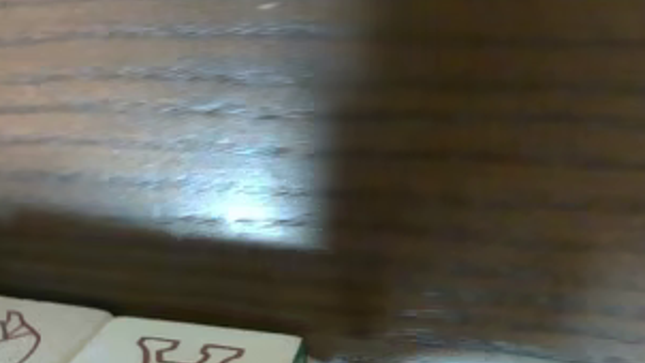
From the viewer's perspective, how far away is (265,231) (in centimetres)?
10.1

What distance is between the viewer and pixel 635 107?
0.286ft

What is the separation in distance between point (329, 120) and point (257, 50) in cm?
1.4

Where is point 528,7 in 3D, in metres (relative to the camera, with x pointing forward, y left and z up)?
(0.087, -0.026, 0.022)

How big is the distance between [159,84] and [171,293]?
0.107ft

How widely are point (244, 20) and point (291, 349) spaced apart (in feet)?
0.15

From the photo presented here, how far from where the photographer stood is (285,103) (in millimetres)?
96

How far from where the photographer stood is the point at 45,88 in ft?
0.34

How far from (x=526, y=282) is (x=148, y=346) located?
54 millimetres

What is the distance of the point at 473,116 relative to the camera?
0.300 feet

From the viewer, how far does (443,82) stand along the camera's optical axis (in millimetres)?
91

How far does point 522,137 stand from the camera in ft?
0.30

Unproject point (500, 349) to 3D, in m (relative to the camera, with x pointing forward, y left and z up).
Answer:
(0.099, -0.025, -0.024)

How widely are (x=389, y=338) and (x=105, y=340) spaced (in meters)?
0.04

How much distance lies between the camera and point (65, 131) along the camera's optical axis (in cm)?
10.4

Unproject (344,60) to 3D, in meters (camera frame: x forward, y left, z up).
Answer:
(0.093, -0.003, 0.016)

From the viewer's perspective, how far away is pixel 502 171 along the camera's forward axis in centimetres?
9.3
